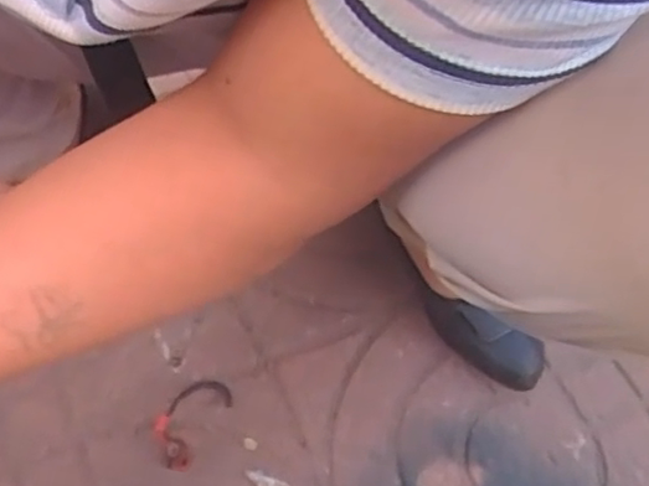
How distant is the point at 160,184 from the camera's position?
10.55 inches

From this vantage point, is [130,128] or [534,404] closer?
[130,128]

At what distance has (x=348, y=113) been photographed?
0.778ft

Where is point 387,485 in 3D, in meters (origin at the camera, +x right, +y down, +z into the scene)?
(0.045, 0.172, 0.534)

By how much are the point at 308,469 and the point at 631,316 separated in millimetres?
349

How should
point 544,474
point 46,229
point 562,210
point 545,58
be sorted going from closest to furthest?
point 545,58 → point 562,210 → point 46,229 → point 544,474

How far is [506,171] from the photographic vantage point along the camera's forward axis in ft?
0.81

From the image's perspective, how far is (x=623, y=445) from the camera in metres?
0.55

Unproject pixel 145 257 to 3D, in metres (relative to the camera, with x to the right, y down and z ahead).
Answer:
(-0.064, 0.005, 0.269)

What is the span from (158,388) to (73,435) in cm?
6.8

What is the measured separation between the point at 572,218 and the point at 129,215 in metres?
0.15

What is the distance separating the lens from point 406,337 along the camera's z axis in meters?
0.58

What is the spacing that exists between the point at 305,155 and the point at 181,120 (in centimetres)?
5.7

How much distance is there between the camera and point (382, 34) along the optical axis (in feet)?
0.71

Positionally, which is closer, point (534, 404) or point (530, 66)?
point (530, 66)

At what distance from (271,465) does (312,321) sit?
0.389 ft

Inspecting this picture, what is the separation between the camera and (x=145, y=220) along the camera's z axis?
266 mm

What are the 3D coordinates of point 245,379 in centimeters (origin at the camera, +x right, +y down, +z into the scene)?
(-6.1, 10.5, 57.3)

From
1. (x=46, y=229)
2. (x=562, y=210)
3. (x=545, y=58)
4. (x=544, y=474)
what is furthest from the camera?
(x=544, y=474)

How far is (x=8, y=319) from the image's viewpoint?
260mm

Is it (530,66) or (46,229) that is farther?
(46,229)

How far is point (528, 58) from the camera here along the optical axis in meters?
0.21

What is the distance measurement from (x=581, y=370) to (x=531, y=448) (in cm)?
7.8
